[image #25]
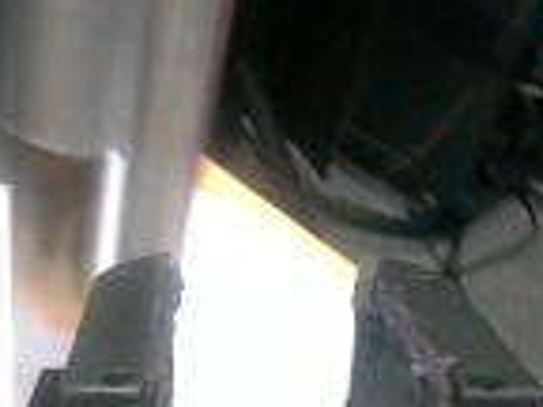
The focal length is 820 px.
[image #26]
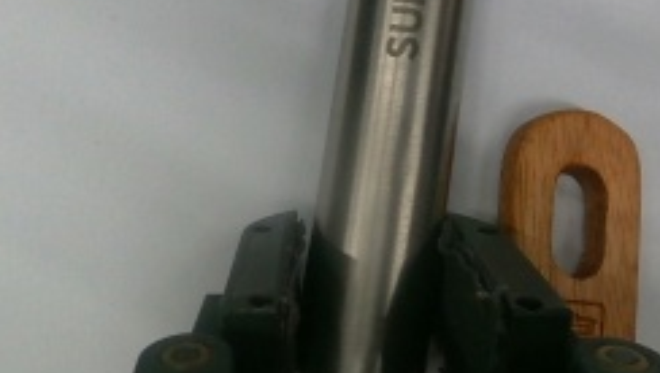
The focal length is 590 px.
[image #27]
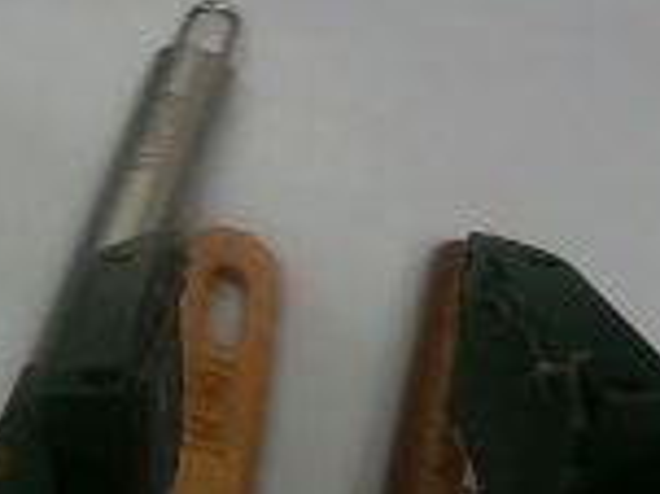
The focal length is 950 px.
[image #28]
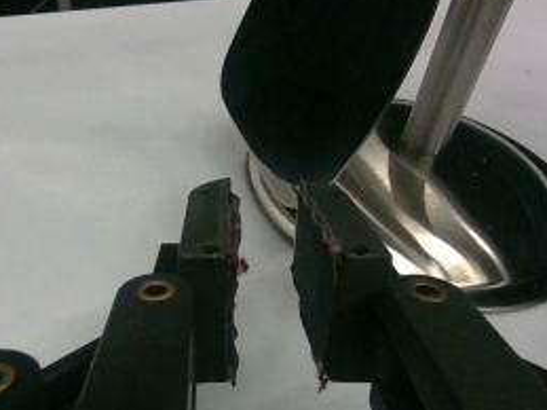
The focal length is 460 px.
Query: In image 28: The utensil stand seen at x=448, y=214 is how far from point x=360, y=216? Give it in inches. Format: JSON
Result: {"estimate_in": 4.3}
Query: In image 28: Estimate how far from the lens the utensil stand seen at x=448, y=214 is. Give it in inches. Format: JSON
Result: {"estimate_in": 7.2}
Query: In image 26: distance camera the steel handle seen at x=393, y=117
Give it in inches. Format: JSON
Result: {"estimate_in": 3.5}
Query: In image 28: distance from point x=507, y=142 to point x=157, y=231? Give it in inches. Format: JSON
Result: {"estimate_in": 6.3}
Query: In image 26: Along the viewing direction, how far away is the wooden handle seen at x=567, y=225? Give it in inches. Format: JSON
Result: {"estimate_in": 4.5}
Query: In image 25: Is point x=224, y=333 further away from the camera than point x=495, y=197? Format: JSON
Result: {"estimate": false}
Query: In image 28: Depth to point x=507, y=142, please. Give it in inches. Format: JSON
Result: {"estimate_in": 8.6}
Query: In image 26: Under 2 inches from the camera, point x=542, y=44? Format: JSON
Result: {"estimate": false}
